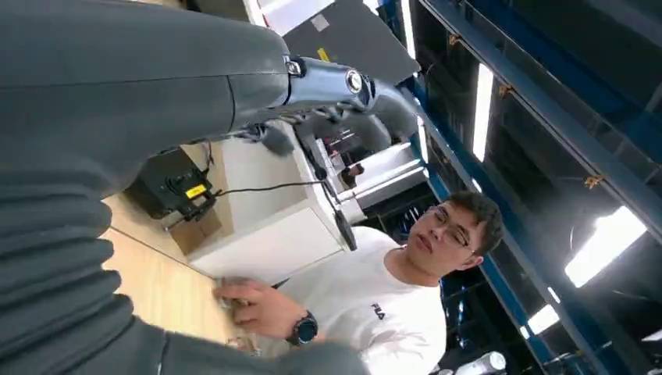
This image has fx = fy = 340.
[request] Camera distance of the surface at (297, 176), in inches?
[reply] 22.9 in
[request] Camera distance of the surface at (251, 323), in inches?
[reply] 23.5 in
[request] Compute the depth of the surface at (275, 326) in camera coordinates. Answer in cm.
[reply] 59.3 cm
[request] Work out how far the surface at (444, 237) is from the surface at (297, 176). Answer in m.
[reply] 0.355 m
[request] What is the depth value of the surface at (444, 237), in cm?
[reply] 72.1 cm
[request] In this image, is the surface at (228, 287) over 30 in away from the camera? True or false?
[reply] false
